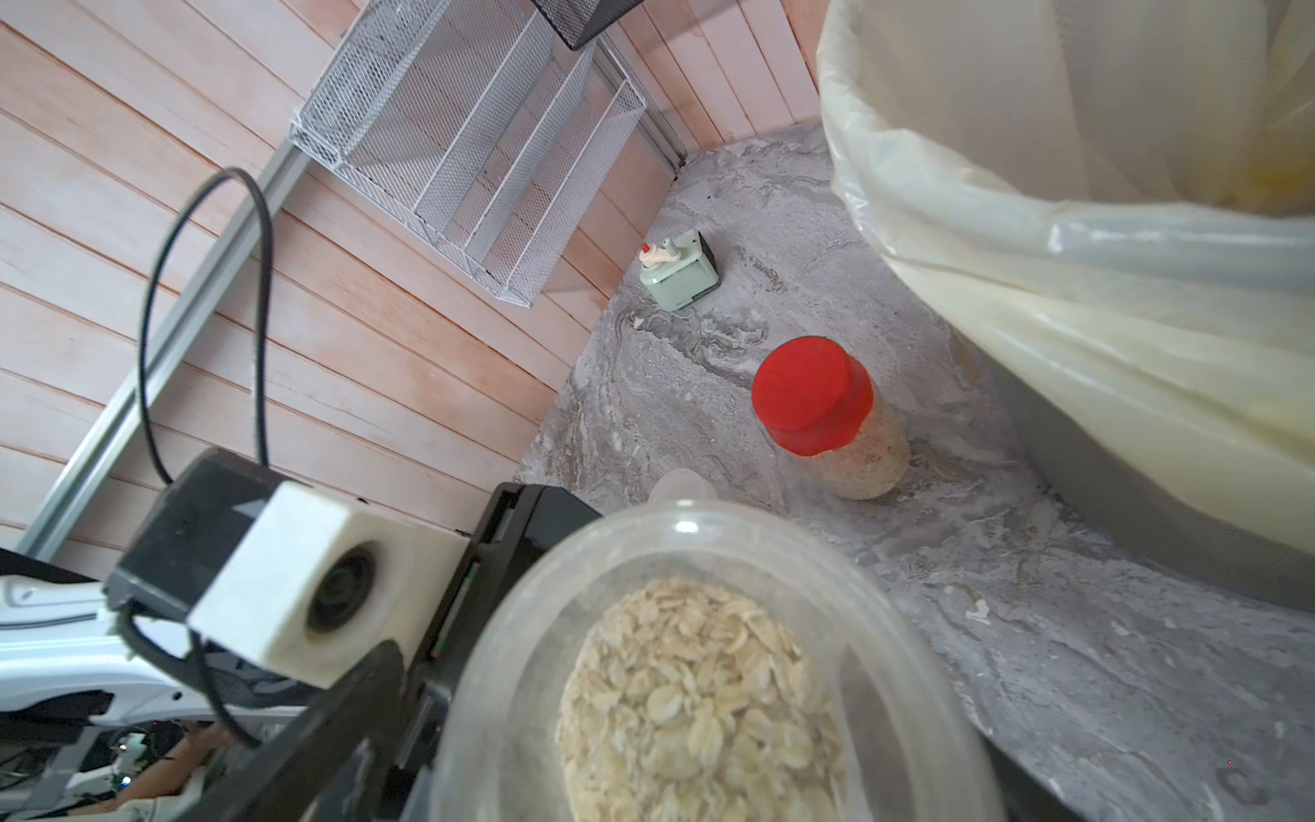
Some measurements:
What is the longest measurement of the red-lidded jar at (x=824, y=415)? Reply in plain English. 5.2 inches or so.
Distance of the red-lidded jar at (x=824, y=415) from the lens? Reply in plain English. 10.7 inches from the camera.
